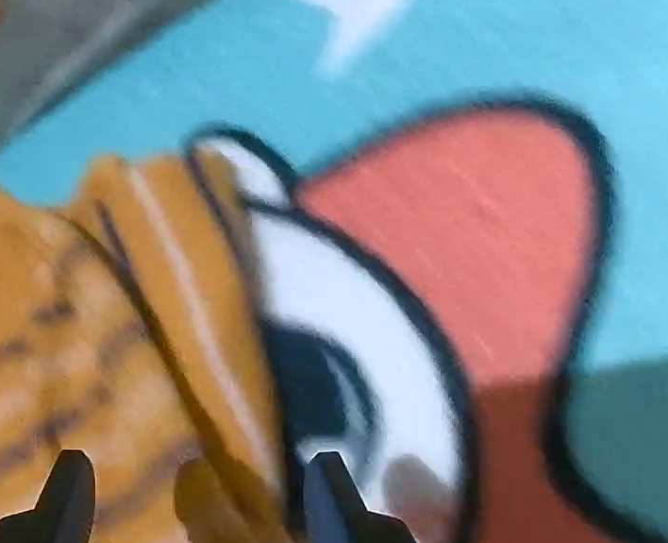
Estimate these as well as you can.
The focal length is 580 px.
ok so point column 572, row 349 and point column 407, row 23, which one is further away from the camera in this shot point column 407, row 23
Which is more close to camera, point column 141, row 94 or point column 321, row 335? point column 321, row 335
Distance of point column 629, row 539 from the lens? 5.2 inches
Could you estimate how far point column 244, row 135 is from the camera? 9.0 inches
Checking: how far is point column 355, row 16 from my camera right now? 9.0 inches
